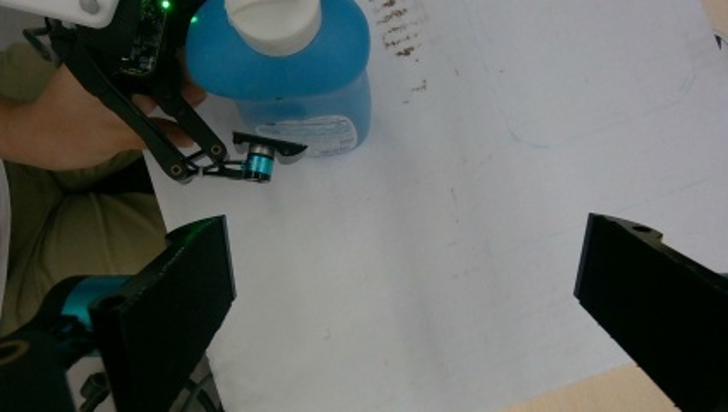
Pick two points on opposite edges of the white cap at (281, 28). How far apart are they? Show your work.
Physical size ≈ 2.8 cm
Endpoints: (236, 28), (318, 28)
Size in pixels = 318 − 236 = 82 px
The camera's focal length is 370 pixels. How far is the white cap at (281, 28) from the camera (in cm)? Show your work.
Depth = focal length × physical size ÷ size in pixels = 370 × 2.8 ÷ 82 = 12.6 cm
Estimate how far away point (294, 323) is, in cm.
30.5
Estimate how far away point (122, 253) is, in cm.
42.9
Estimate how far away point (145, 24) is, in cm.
18.9
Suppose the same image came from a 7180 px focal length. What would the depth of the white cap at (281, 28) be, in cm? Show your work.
Depth = focal length × physical size ÷ size in pixels = 7180 × 2.8 ÷ 82 = 245.2 cm
